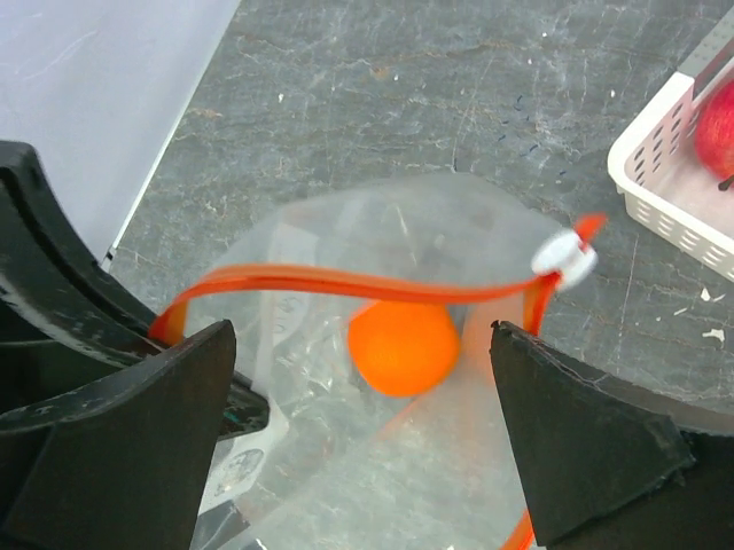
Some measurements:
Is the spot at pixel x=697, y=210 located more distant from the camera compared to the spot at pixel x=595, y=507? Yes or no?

Yes.

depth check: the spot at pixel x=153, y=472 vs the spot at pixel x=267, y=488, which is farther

The spot at pixel x=267, y=488.

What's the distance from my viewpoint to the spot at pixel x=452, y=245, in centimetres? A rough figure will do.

37 centimetres.

